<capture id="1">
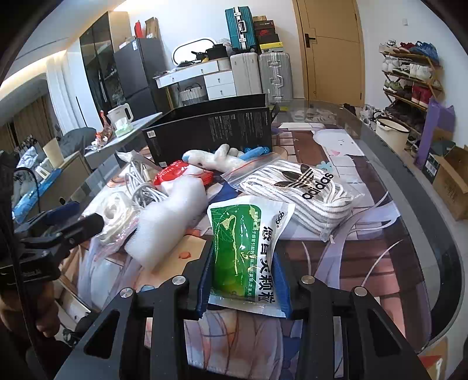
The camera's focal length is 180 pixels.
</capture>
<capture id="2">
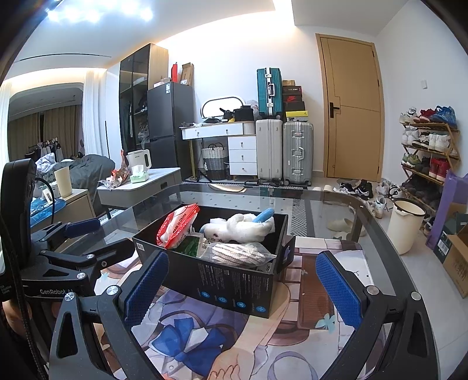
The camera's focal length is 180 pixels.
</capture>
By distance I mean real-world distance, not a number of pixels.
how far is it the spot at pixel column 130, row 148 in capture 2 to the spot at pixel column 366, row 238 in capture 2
327.8 cm
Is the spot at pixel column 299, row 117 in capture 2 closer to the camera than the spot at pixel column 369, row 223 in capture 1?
no
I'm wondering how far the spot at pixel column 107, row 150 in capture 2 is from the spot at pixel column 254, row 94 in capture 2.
287.3 cm
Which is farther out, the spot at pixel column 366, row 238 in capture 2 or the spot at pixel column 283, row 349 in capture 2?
the spot at pixel column 366, row 238 in capture 2
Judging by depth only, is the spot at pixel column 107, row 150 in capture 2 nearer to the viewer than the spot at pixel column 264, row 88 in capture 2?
no
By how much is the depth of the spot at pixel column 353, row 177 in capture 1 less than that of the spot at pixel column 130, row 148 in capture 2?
235.0 cm
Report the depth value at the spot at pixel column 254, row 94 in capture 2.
214.8 cm
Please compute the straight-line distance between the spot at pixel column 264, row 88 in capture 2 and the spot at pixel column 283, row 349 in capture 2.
215.8 cm
